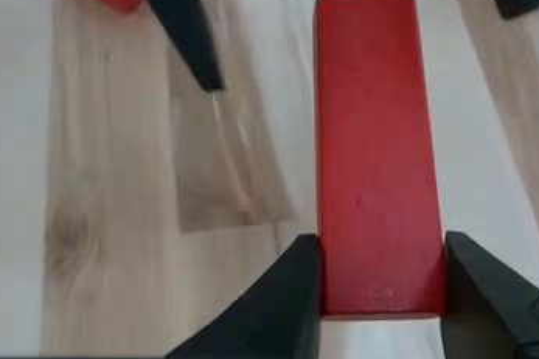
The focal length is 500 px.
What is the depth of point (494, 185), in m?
0.197
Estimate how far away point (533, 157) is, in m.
0.205
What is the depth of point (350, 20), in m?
0.118
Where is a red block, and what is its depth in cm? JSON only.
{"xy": [379, 207], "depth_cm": 10.1}
